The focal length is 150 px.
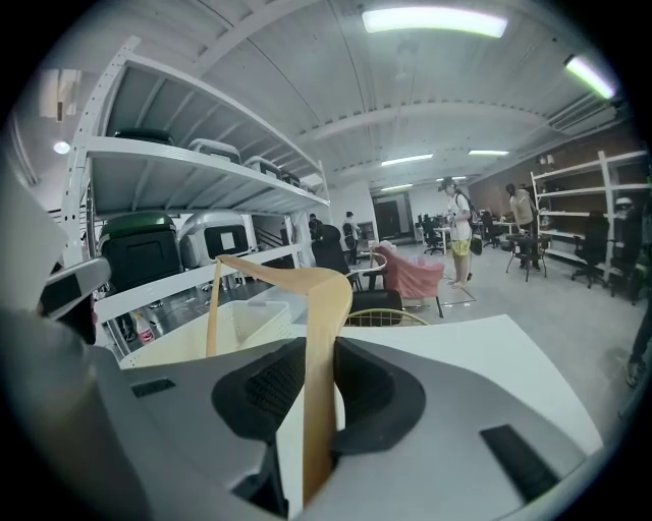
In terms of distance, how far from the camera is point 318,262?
3.483 ft

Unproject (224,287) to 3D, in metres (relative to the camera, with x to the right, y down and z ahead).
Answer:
(-2.480, 0.610, 3.433)

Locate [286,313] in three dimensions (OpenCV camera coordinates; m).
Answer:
(-0.087, 0.119, 0.344)

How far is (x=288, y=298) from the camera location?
1.211 meters

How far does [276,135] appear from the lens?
0.877m

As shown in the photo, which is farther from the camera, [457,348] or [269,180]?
[269,180]

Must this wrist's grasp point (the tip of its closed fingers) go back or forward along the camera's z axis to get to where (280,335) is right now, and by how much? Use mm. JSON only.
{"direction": "forward", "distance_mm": 210}

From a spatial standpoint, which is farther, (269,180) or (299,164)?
(299,164)

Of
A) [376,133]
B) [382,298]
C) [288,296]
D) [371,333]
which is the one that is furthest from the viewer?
[376,133]

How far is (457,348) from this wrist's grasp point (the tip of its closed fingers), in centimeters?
36.5

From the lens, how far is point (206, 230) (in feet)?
1.863

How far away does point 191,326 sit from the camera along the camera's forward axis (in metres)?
0.316

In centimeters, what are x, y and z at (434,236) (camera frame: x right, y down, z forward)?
(340.8, -81.9, 411.4)

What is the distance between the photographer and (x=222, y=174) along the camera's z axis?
586 millimetres

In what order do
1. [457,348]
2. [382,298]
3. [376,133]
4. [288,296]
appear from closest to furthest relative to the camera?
1. [457,348]
2. [382,298]
3. [288,296]
4. [376,133]

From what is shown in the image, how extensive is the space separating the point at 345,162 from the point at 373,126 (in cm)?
144.0

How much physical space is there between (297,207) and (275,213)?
28.4 centimetres

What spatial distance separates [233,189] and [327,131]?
2158 mm

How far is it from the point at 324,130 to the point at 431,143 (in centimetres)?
267.7

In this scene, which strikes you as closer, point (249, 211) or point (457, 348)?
point (457, 348)

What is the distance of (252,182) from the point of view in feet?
2.550

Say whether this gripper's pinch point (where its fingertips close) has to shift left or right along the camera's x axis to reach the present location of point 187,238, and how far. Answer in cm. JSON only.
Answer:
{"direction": "left", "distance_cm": 57.4}

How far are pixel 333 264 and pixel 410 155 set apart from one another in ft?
13.605

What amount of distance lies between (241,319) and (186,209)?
36.43 inches

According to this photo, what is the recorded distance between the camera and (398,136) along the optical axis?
8.019 feet

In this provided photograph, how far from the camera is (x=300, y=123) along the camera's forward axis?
1870mm

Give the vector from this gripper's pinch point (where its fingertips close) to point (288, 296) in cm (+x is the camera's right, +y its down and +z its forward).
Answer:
(-29.0, 23.1, 115.9)
